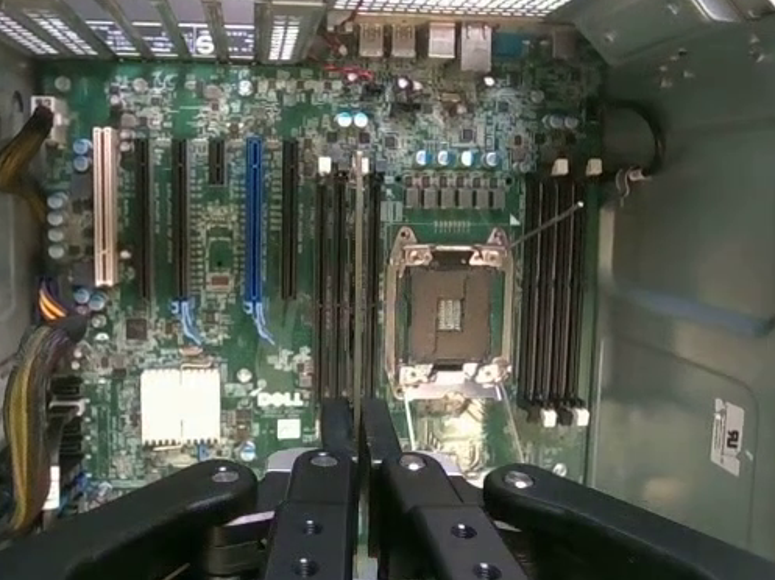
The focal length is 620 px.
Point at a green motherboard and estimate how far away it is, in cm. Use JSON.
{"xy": [276, 195], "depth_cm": 35.3}
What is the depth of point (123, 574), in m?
0.09
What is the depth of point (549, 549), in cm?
9.8
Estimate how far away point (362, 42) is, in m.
0.34
